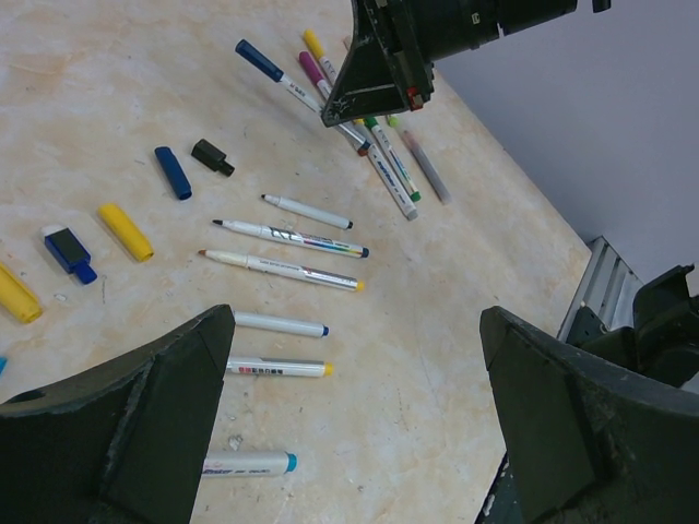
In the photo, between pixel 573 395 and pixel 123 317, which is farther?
pixel 123 317

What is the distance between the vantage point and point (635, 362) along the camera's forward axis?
1.315 ft

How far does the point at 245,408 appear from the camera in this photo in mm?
265

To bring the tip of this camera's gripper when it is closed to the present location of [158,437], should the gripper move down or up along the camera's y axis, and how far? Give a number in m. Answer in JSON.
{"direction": "down", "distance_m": 0.020}

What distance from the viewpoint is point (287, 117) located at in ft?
1.388

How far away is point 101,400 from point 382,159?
414mm

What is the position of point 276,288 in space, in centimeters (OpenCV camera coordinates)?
(-5.9, 1.9, 32.0)

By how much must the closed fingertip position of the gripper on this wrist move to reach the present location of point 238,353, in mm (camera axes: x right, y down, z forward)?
(-78, 40, 131)

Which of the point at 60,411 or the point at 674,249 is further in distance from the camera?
the point at 674,249

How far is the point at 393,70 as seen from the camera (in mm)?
320

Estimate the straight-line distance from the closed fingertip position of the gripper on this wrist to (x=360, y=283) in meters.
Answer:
0.208

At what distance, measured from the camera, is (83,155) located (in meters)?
0.287

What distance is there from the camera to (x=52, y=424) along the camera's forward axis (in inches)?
2.45

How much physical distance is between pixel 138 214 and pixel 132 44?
0.175 m

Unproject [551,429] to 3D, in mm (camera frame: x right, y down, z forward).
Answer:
(44, 37, 95)

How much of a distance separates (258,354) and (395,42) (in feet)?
0.795

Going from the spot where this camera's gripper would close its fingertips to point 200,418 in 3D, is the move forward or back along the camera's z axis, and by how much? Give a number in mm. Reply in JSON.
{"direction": "back", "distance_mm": 30}

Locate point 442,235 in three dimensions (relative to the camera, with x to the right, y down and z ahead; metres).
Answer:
(0.096, -0.030, 0.468)

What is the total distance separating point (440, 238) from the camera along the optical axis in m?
0.462

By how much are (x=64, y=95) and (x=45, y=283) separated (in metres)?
0.149

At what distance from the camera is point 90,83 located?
31.8cm

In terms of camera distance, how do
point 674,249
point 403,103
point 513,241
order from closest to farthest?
point 403,103 → point 513,241 → point 674,249

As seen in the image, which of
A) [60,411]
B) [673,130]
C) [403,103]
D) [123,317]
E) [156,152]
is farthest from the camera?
[673,130]

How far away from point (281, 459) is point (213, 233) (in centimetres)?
16.3

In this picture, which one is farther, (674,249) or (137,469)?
(674,249)

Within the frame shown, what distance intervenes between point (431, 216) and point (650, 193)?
39.7 centimetres

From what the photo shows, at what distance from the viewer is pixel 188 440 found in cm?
11.1
